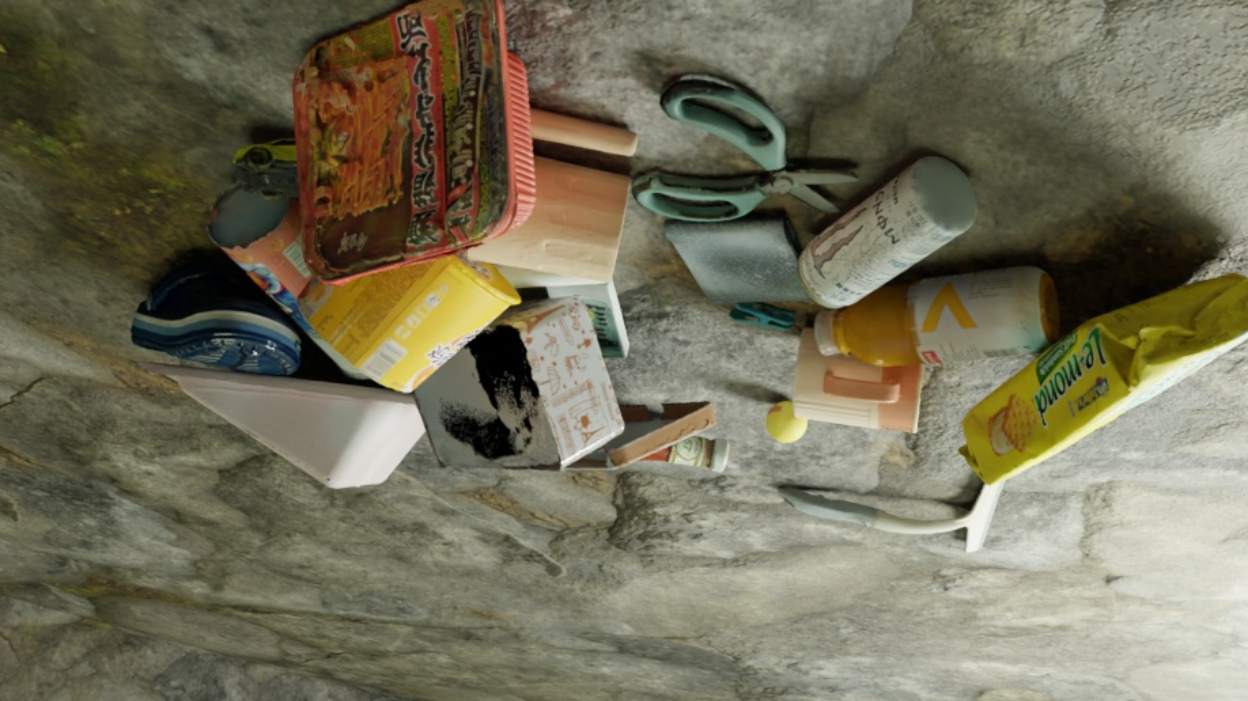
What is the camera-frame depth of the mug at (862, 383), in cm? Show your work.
Edge pixels: (794, 370), (921, 389)
Actual size parallel to the image plane ~ 10.8 cm
Apparent size = sqrt((921 - 794)**2 + (389 - 370)**2) = 128 px
Focal length ~ 1250 px
Distance from the camera = focal length * actual size / apparent size = 1250 * 10.8 / 128 = 105.5 cm
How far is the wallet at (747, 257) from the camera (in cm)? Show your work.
Edge pixels: (665, 222), (812, 300)
Actual size parallel to the image plane ~ 13.1 cm
Apparent size = sqrt((812 - 665)**2 + (300 - 222)**2) = 166 px
Distance from the camera = focal length * actual size / apparent size = 1250 * 13.1 / 166 = 98.6 cm
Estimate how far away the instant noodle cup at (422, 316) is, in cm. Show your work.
Edge pixels: (345, 372), (478, 262)
Actual size parallel to the image plane ~ 12.9 cm
Apparent size = sqrt((478 - 345)**2 + (372 - 262)**2) = 173 px
Distance from the camera = focal length * actual size / apparent size = 1250 * 12.9 / 173 = 93.2 cm
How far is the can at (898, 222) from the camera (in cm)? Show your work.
Edge pixels: (803, 287), (969, 177)
Actual size parallel to the image plane ~ 14.2 cm
Apparent size = sqrt((969 - 803)**2 + (287 - 177)**2) = 199 px
Distance from the camera = focal length * actual size / apparent size = 1250 * 14.2 / 199 = 89.2 cm
